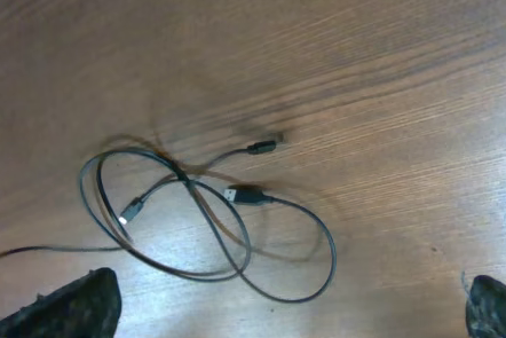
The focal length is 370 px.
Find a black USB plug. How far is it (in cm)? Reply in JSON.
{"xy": [243, 194], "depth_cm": 34.4}
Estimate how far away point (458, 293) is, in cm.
33.9
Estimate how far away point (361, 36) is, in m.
0.275
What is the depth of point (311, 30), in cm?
28.2
